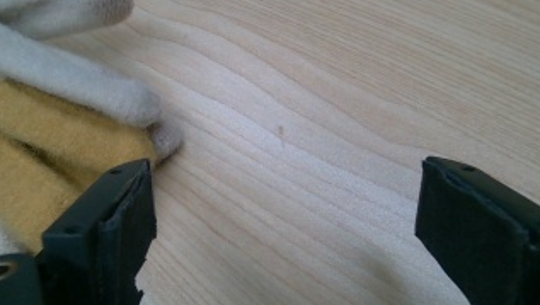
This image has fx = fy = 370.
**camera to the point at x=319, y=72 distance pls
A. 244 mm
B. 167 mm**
B.

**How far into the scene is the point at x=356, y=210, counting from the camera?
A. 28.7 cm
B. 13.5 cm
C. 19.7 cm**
B.

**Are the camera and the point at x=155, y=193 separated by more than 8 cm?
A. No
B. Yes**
B.

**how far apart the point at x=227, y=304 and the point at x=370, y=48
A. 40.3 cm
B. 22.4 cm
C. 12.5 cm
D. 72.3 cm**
C.

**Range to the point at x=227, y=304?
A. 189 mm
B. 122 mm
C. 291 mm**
B.

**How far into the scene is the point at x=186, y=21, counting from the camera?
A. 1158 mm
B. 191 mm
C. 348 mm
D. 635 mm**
B.

